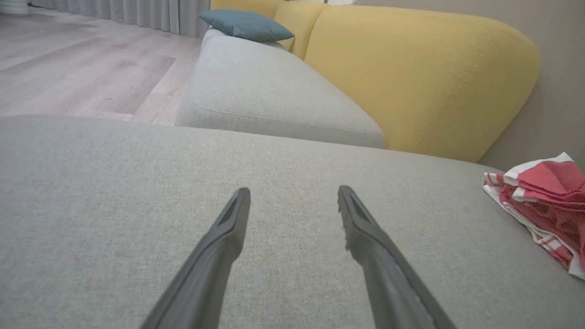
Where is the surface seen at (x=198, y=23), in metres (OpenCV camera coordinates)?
(-1.256, -2.030, 2.930)

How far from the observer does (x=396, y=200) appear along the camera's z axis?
271mm

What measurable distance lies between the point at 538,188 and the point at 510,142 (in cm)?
51.5

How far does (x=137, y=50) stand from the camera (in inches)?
72.39

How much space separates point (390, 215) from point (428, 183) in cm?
13.6

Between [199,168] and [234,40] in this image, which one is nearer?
[199,168]

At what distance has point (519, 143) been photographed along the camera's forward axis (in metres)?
0.63

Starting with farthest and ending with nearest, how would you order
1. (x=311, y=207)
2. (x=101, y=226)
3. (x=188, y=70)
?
(x=188, y=70) > (x=311, y=207) > (x=101, y=226)

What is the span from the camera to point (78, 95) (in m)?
1.01

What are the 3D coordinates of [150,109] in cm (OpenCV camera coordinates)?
(-68.9, -31.4, 107.2)

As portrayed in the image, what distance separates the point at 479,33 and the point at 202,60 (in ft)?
2.64

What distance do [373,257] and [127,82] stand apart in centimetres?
165.1

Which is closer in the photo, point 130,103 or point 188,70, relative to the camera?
point 130,103

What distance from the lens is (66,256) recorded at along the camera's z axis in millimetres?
135

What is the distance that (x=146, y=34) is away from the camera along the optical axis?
2.40 meters

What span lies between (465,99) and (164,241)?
68.1 centimetres

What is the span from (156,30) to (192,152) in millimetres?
3475

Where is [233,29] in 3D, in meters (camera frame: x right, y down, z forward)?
(-0.348, -0.865, 1.309)

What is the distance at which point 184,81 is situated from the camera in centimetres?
151.7

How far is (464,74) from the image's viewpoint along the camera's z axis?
514mm

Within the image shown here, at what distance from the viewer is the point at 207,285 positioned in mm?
61

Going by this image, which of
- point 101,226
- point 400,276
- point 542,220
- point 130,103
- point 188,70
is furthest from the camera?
point 188,70

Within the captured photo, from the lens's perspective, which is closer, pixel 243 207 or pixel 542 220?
pixel 243 207
